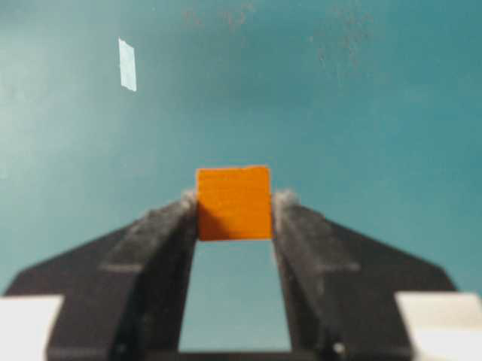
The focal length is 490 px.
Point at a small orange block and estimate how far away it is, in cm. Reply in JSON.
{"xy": [233, 195], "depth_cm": 15.5}
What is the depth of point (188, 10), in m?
0.38
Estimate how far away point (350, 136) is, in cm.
37.1
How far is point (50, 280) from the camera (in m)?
0.09
